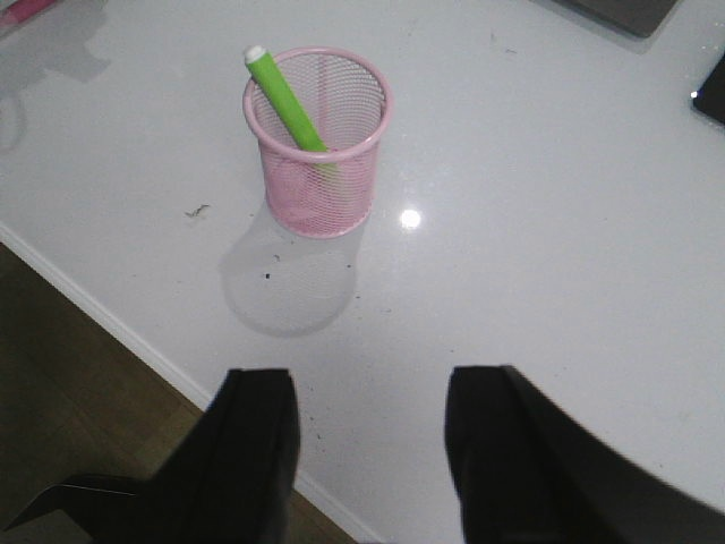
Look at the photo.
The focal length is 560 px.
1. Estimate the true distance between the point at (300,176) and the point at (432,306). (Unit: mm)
127 millimeters
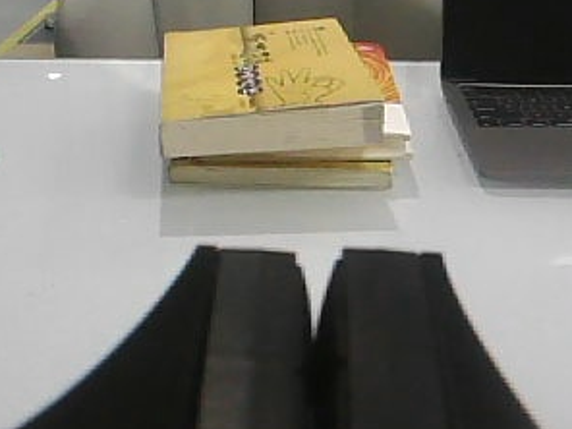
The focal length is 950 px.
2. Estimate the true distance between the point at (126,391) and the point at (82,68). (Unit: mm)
826 millimeters
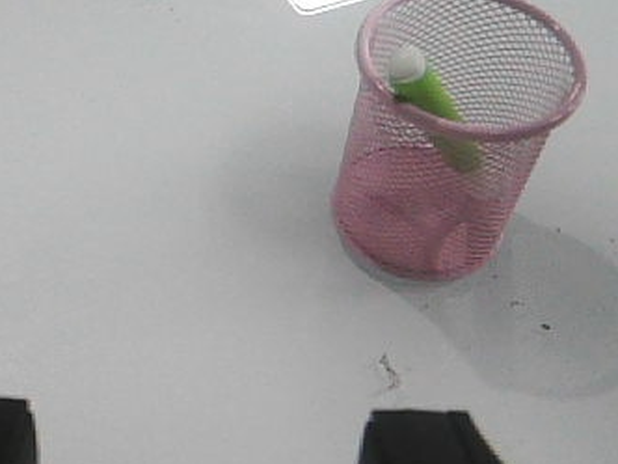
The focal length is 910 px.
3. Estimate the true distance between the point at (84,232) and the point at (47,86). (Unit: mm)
100 millimeters
